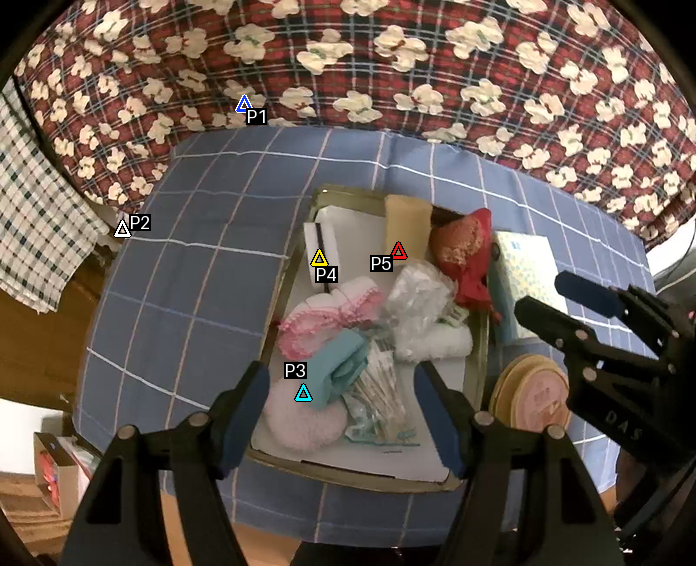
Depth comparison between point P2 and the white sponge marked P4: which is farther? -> point P2
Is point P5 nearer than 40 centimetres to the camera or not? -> yes
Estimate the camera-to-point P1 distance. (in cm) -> 35.0 centimetres
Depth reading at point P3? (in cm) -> 19.7 centimetres
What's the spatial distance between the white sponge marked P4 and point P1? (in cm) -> 35.9 centimetres
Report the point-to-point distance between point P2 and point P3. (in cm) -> 94.9 centimetres
